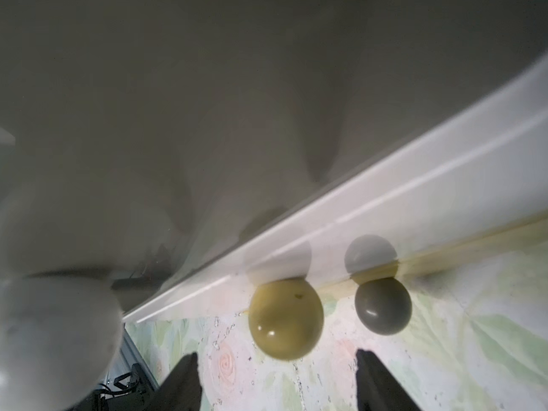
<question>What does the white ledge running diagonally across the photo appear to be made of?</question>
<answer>Smooth plastic or painted metal</answer>
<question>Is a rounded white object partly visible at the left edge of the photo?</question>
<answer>Yes, it is</answer>
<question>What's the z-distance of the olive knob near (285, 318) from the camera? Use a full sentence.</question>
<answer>The range from the camera to the olive knob near (285, 318) is 107 mm.</answer>
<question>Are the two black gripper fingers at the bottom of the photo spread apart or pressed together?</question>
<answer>Spread apart</answer>
